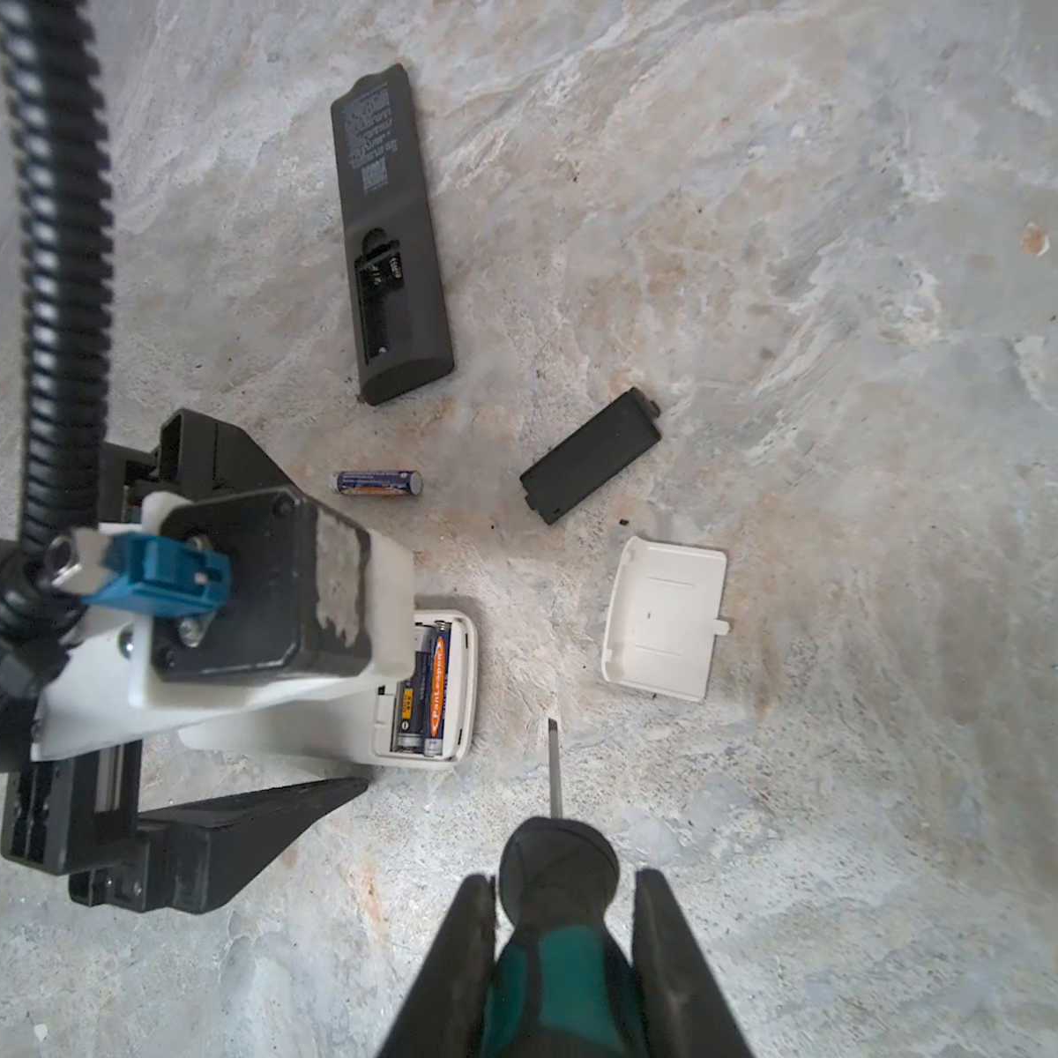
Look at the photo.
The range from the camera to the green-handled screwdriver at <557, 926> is 0.073 m.
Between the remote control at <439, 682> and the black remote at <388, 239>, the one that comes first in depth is the remote control.
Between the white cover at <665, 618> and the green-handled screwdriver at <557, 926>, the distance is 0.143 m.
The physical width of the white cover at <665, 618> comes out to 0.043 m.
